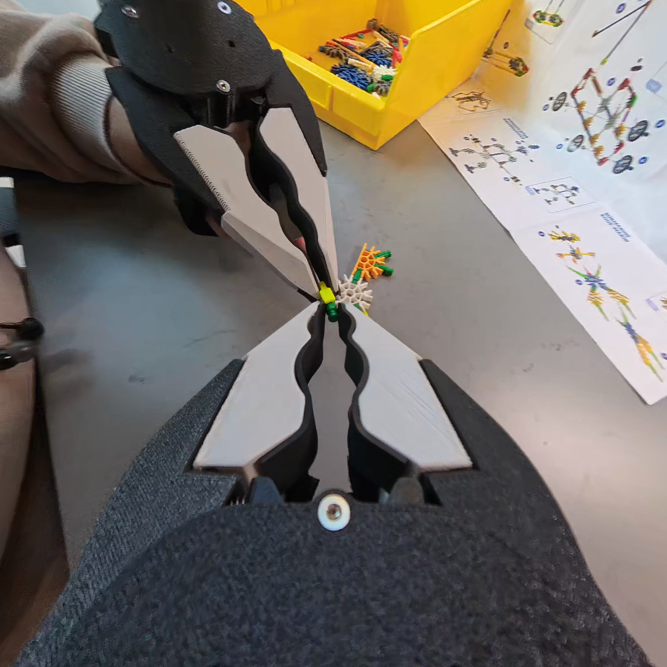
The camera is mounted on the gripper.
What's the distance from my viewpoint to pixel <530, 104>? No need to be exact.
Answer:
approx. 0.37 m
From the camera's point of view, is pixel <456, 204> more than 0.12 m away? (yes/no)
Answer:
yes
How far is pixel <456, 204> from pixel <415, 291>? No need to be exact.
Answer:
approx. 0.13 m
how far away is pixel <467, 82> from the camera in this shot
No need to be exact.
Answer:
approx. 0.41 m
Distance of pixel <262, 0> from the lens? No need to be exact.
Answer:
approx. 0.31 m
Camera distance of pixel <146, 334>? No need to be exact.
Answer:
approx. 0.20 m
